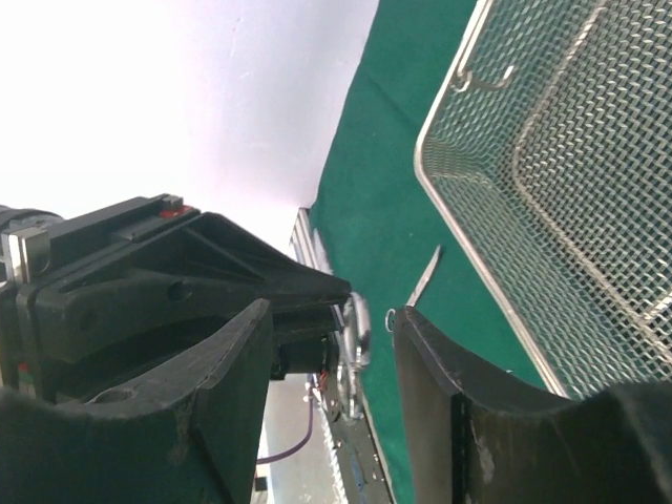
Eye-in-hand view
The z-distance from the camera to pixel (198, 438) is 7.1 cm.
Between pixel (666, 242) and pixel (231, 307), the object deeper in the scene is pixel (666, 242).
Pixel (106, 187) has a depth from the camera of 76.1 cm.
Looking through the camera, pixel (25, 278) is about 14.3 cm away.
Between pixel (431, 466) and pixel (25, 278), the distance is 13.3 cm.
